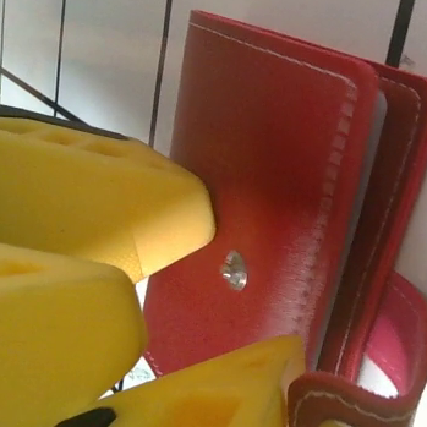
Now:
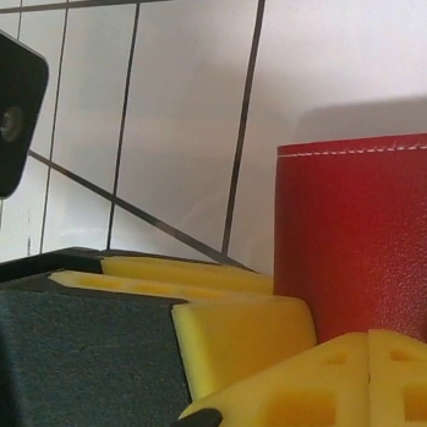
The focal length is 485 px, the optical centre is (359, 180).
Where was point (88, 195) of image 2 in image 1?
[34, 102]
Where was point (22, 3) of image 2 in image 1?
out of view
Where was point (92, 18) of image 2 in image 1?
out of view
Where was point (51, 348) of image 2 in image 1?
out of view
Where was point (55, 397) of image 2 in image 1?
out of view
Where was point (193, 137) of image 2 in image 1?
[122, 43]
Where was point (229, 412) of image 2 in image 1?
on the gripper
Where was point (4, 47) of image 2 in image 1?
out of view
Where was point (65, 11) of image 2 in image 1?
out of view
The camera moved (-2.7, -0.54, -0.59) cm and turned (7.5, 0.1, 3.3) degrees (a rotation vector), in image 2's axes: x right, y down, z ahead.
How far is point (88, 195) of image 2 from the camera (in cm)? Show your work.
In image 1: (34, 102)
Lens distortion: too large to triangulate
Depth by eye: about 26.6 cm
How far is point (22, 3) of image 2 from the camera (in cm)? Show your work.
In image 1: out of view, so can't triangulate
Depth by eye: about 35.9 cm
